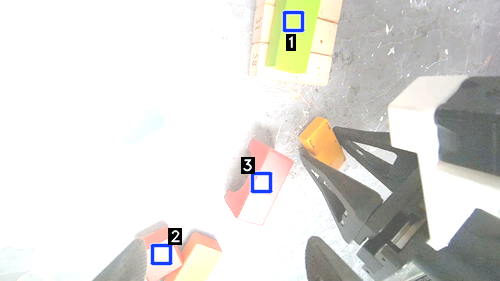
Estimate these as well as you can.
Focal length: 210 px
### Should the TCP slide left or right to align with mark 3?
Right.

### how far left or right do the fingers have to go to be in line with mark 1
Right: 4.9 centimetres.

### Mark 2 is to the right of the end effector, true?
No.

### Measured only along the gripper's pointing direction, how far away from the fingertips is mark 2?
Around 4.9 centimetres.

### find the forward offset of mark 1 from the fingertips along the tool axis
Around 10.3 centimetres.

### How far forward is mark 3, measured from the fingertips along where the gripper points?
Around 7.5 centimetres.

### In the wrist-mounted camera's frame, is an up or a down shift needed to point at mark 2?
Down.

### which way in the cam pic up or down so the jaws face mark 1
Up.

